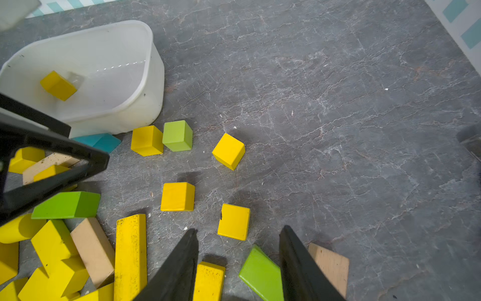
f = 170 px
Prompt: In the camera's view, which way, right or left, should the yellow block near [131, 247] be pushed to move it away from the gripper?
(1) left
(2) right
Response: (1) left

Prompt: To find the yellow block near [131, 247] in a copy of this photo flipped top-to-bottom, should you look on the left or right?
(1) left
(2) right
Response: (1) left

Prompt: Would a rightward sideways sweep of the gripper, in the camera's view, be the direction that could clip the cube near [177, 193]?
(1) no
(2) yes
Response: (1) no

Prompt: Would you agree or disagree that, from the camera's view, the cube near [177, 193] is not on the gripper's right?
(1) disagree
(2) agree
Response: (2) agree

